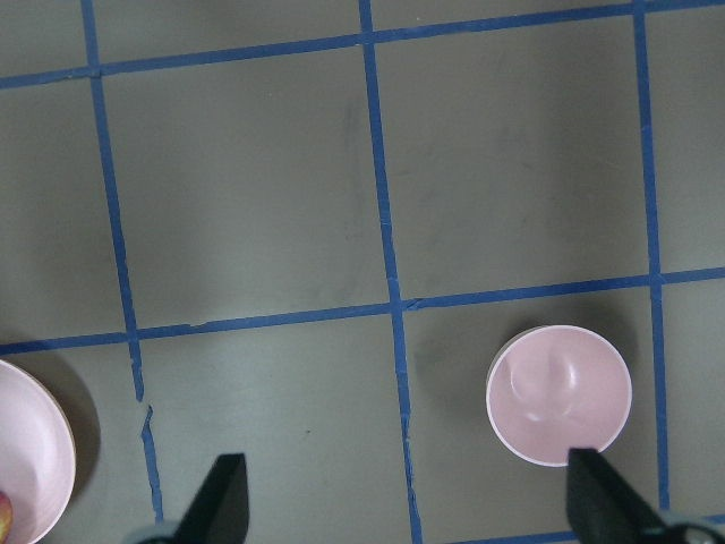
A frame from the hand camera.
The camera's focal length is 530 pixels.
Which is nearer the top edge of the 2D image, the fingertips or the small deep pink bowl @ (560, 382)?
the small deep pink bowl @ (560, 382)

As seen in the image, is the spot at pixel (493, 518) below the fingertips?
yes

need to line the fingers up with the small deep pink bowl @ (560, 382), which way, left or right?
right

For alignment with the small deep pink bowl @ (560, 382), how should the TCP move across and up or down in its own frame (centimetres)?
16.3 cm to the right, then 7.4 cm down

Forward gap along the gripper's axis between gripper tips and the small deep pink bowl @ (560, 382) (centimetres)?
31.3 cm

